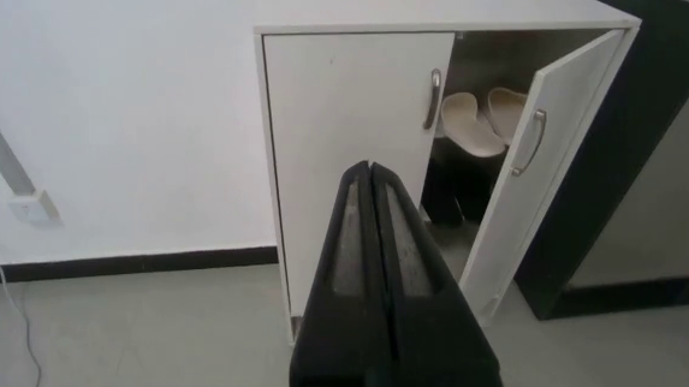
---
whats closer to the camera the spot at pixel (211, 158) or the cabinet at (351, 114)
The cabinet at (351, 114)

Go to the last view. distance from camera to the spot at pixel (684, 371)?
0.985 m

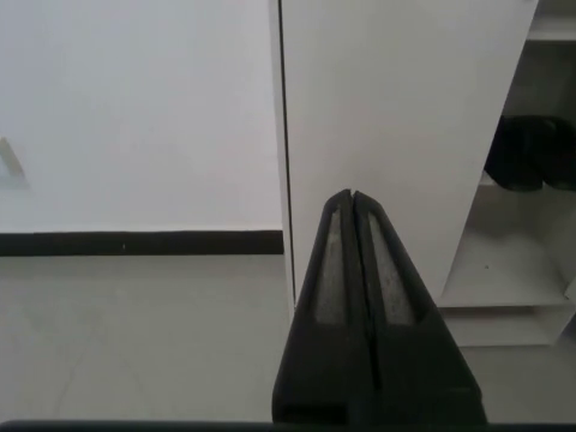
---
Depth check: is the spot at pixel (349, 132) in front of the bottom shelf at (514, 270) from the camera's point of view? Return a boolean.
True

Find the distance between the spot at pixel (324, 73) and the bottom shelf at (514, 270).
0.535 m

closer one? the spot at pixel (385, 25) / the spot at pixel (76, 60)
The spot at pixel (385, 25)

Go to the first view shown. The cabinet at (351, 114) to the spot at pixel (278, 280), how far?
0.674 m

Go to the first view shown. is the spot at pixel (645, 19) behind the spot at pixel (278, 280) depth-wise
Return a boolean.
False

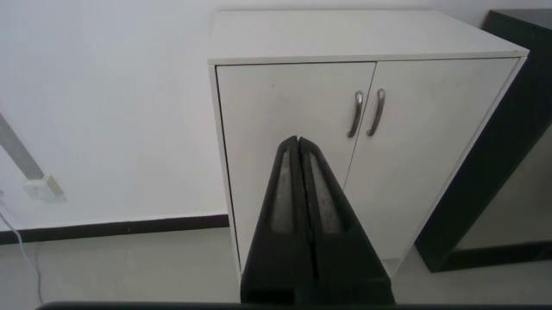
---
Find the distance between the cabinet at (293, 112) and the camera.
0.452 m

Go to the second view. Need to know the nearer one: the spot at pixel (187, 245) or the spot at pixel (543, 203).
The spot at pixel (543, 203)

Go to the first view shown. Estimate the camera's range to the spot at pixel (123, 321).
0.981 m

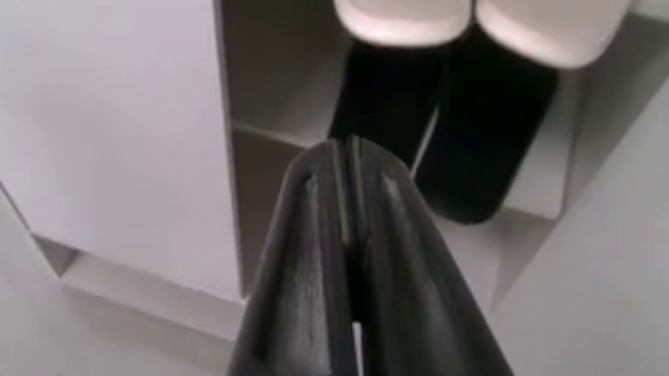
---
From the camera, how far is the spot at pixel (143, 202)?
0.697 m

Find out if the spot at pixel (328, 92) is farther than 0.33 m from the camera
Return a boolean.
True

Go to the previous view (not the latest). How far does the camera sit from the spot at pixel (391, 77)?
0.438 m

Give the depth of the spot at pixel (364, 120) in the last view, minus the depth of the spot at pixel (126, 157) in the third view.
-0.230 m

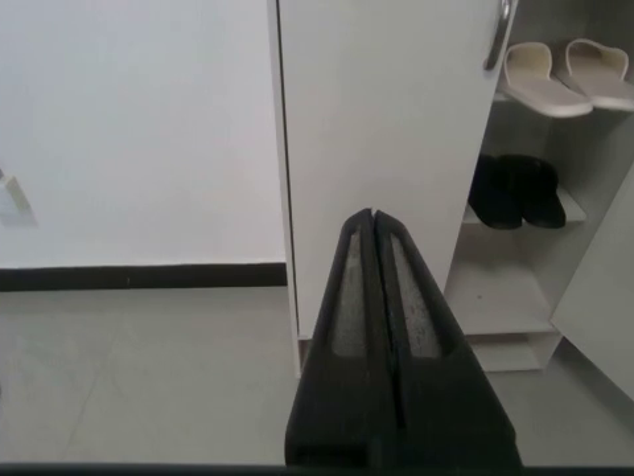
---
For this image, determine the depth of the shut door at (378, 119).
0.492 m

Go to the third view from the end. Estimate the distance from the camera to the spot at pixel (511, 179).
0.647 m

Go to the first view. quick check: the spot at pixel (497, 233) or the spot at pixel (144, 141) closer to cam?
The spot at pixel (497, 233)

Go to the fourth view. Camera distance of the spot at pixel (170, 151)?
0.605 m

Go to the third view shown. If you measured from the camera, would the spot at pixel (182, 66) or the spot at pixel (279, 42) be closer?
The spot at pixel (279, 42)

